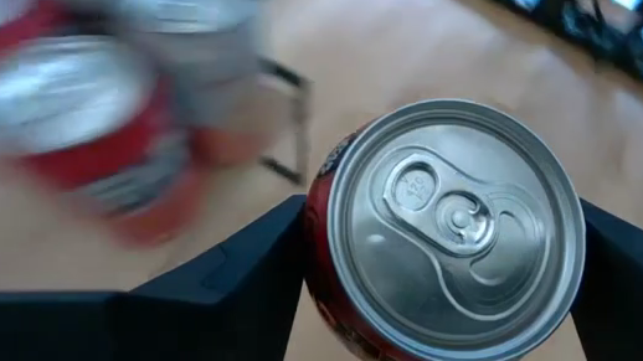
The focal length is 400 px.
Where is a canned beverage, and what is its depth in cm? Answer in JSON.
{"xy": [186, 6], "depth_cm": 18.7}
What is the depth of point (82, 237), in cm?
37.4
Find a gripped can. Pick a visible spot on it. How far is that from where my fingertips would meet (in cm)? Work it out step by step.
Where the fingertips would meet: at (417, 212), depth: about 11.0 cm
Gripped can: at (443, 216), depth: about 8.3 cm
Ahead = object depth - fingertip depth = 8.3 - 11.0 = -2.7 cm
Right of the fingertips: about 0.3 cm
Down from the fingertips: about -0.4 cm
Total distance = sqrt(ahead^2 + right^2 + down^2) = sqrt((-2.7)^2 + 0.3^2 + (-0.4)^2) = 2.7 cm
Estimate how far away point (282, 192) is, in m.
0.429
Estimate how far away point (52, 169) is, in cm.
14.9
